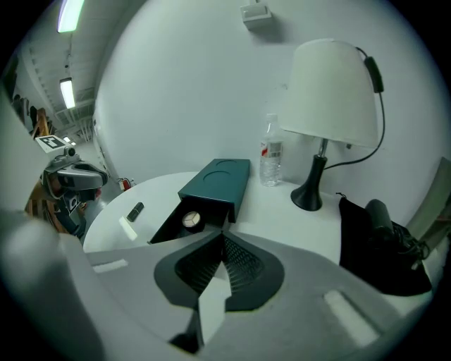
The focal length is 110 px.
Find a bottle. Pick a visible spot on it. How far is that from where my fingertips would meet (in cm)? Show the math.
Where the fingertips would meet: pixel (216, 227), depth ≈ 10.7 cm
Bottle: pixel (272, 161), depth ≈ 29.6 cm
Forward = object depth − fingertip depth = 29.6 − 10.7 = 18.9 cm
Right of the fingertips ≈ 15.4 cm
Down from the fingertips ≈ -10.1 cm
Total distance = √(forward² + right² + down²) = √(18.9² + 15.4² + (-10.1)²) = 26.4 cm
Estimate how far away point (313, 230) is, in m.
0.183
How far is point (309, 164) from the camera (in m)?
0.294
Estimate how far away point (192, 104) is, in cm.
38.3
